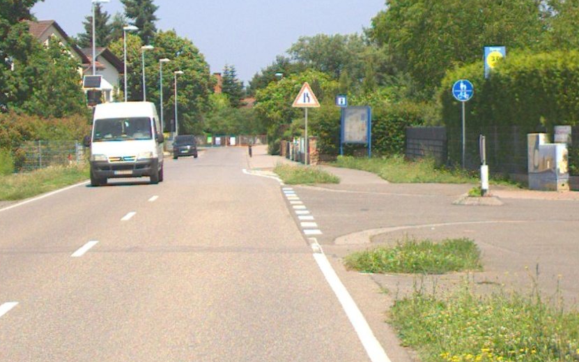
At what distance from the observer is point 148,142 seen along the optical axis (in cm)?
7002

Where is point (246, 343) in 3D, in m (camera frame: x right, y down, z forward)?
(-0.32, 1.18, 17.50)

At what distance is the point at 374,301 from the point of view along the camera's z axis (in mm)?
21814

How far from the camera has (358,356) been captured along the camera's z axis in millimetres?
16494

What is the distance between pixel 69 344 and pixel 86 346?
0.62 feet

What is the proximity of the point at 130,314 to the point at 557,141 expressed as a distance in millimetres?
41103

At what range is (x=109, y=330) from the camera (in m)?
18.4

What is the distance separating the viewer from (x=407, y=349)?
17.1 m

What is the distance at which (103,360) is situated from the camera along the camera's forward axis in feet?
52.7

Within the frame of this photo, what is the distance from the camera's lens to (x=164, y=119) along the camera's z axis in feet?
235

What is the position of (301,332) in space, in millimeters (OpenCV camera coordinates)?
(93, 1164, 18530)

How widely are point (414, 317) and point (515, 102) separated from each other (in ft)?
153

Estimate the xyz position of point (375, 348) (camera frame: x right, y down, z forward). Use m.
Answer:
(0.62, 1.19, 17.07)

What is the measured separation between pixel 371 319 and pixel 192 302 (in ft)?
7.51

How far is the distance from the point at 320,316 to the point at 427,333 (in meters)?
2.36

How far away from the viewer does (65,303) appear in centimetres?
2112

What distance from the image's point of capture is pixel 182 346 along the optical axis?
56.4 ft

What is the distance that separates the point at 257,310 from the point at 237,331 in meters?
2.01
